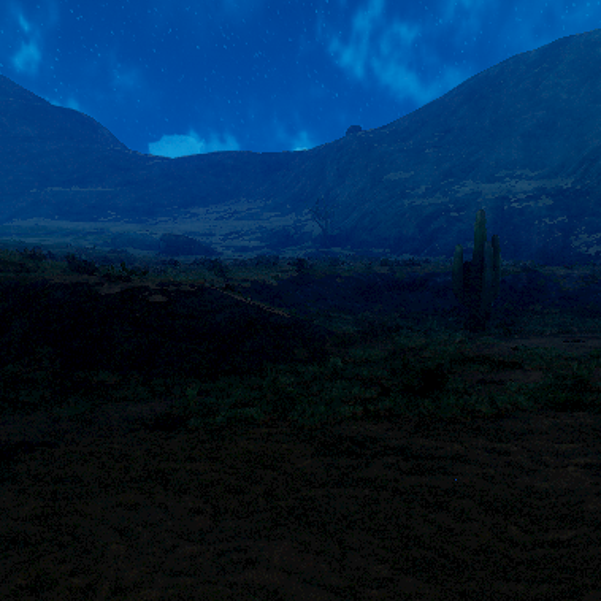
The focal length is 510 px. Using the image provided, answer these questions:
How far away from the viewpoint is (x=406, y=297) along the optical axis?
25.0 m

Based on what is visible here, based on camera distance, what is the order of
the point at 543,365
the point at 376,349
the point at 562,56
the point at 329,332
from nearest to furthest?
the point at 543,365 < the point at 376,349 < the point at 329,332 < the point at 562,56

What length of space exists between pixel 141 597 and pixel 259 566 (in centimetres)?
55

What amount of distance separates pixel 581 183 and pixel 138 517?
5890 cm

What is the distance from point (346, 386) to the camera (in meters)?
7.22

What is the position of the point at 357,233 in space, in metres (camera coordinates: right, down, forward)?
(6.79, -7.68, 63.14)

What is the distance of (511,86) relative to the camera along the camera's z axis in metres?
84.0

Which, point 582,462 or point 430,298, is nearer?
point 582,462

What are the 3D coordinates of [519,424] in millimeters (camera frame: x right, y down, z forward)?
(2095, 1210, 4905)

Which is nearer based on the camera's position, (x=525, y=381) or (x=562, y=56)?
(x=525, y=381)

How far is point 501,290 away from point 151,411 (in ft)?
73.1

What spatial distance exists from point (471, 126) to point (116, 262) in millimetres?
63838

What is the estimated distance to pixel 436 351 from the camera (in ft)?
34.5

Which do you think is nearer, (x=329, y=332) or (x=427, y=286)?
(x=329, y=332)

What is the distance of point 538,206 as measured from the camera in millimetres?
50872

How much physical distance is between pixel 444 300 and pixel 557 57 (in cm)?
7576

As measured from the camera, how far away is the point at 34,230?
231ft

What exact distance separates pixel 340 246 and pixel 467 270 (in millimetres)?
44826

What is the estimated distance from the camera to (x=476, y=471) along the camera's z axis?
3473 mm

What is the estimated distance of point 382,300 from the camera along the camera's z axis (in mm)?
24519

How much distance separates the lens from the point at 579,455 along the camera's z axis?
3742 mm

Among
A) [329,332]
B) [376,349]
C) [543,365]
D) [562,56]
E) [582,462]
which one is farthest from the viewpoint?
[562,56]

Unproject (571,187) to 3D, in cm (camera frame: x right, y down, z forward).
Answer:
(2626, -1057, 5263)
